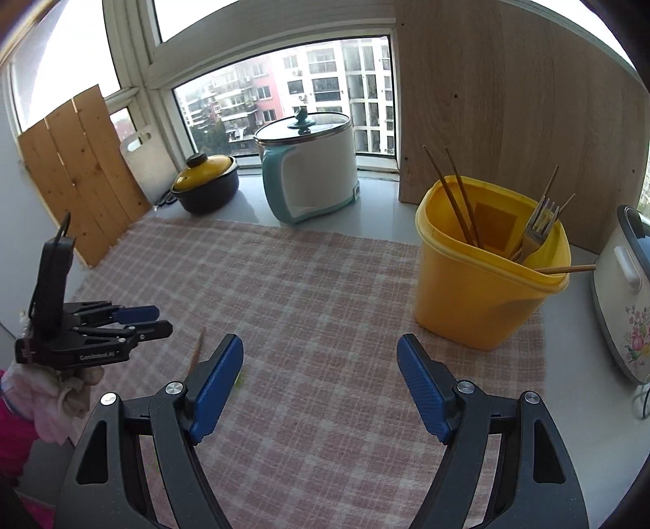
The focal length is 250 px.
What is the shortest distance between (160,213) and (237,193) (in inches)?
9.72

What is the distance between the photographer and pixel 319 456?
0.625ft

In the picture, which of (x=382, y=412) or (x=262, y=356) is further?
(x=262, y=356)

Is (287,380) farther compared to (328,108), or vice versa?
(328,108)

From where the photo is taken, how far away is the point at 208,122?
60.5cm

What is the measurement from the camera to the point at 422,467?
16.5 cm

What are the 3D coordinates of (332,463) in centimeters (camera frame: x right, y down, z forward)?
(1.2, 18.1, 18.4)

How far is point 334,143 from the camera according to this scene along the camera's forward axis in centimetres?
34.9

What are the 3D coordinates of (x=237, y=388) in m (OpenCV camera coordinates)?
(-0.093, 0.132, 0.248)

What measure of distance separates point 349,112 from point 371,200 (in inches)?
8.96

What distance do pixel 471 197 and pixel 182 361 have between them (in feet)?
1.301

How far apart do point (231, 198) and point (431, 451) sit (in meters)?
0.578

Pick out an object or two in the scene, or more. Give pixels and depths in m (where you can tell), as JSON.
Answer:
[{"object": "fork", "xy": [536, 232]}, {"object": "flowered rice cooker", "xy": [626, 301]}, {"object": "leaning wooden board", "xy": [508, 102]}, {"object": "yellow utensil tub", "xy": [484, 281], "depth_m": 0.158}]

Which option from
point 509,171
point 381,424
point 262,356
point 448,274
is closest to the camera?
point 448,274

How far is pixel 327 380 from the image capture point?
0.245 meters

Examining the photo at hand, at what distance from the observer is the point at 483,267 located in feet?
0.483

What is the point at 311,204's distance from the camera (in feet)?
1.328

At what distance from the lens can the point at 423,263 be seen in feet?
0.672
